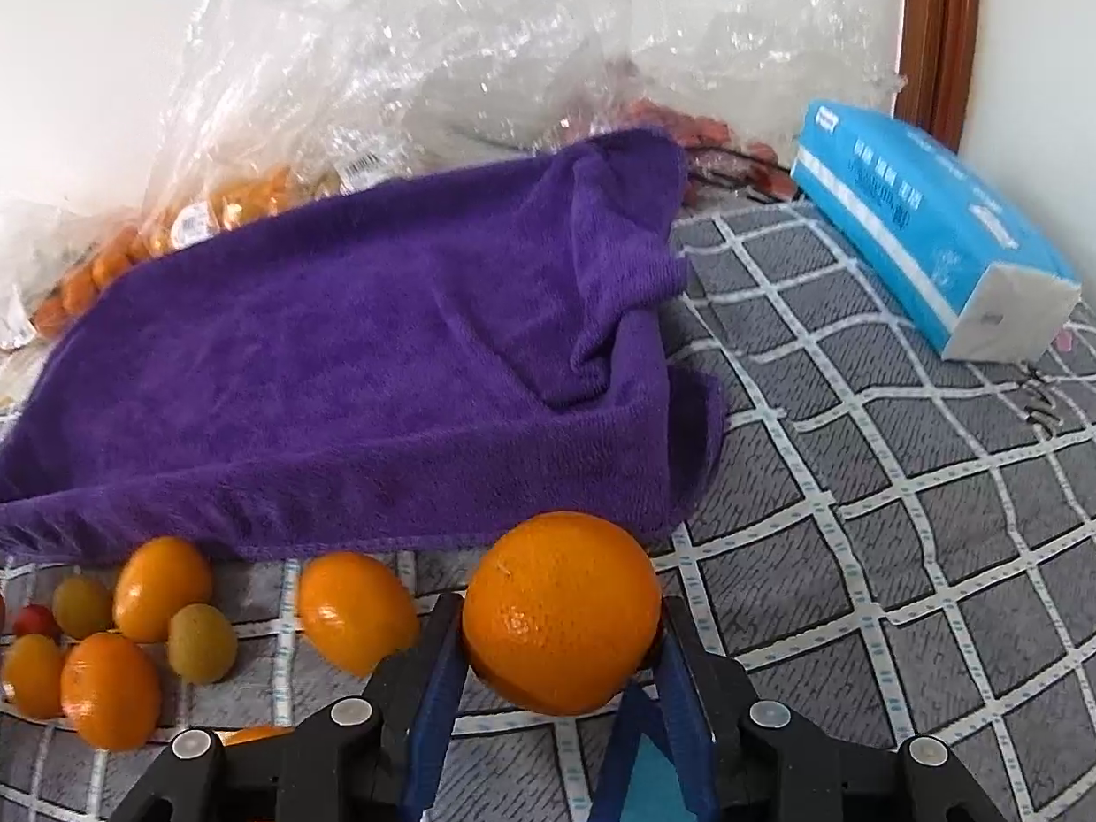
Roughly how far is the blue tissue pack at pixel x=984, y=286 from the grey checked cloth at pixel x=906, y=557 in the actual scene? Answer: 11.2 cm
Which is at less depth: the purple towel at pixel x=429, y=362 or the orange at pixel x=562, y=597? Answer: the orange
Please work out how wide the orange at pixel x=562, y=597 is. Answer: 3.6 cm
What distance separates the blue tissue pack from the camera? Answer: 15.0 cm
